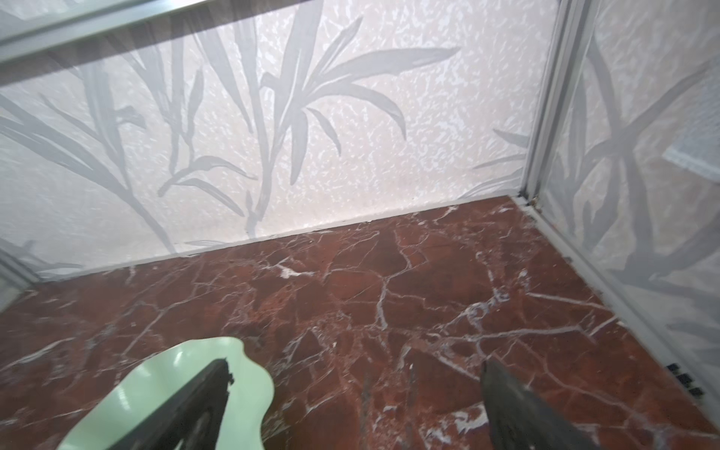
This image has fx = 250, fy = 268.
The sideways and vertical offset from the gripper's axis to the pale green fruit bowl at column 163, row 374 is 22.4 centimetres left and 20.0 centimetres down.
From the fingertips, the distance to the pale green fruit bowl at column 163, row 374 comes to 33.1 centimetres.
